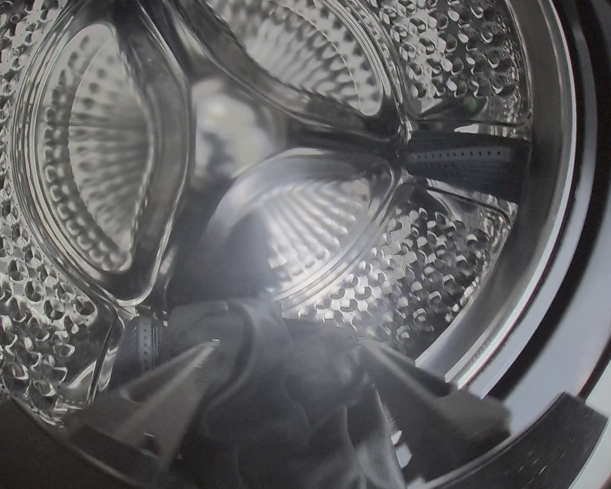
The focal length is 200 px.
<question>The surface at x=244, y=60 and the surface at x=271, y=119: distance?
(A) 6.2 cm (B) 1.5 cm (C) 0.8 cm (D) 3.1 cm</question>
<answer>A</answer>
<question>Give the depth of the surface at x=264, y=236 relative to the camera.
(A) 71.8 cm (B) 23.9 cm (C) 41.5 cm (D) 124.2 cm</question>
<answer>B</answer>
<question>Say the depth of the surface at x=155, y=103.
(A) 12.3 cm (B) 5.7 cm</question>
<answer>A</answer>
